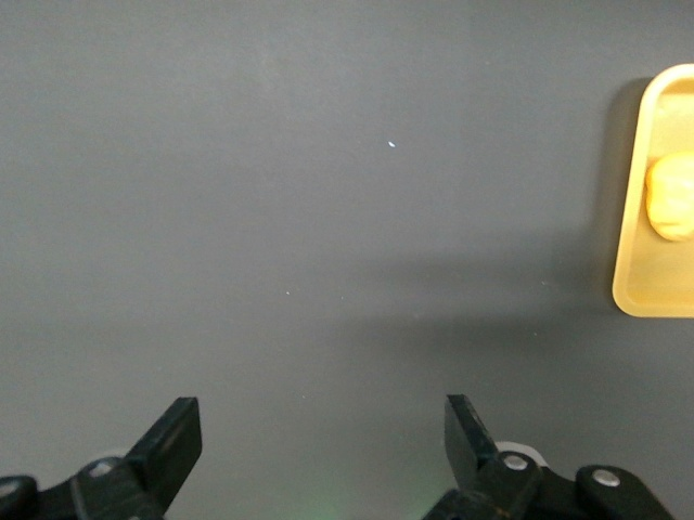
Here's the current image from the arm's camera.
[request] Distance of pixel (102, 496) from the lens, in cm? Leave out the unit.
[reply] 9.3
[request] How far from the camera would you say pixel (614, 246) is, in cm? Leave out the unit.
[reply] 48.3
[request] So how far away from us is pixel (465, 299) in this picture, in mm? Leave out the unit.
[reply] 509
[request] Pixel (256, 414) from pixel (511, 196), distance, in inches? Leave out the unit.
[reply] 16.8
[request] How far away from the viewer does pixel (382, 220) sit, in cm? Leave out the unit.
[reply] 48.9
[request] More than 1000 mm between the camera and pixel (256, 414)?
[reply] No.
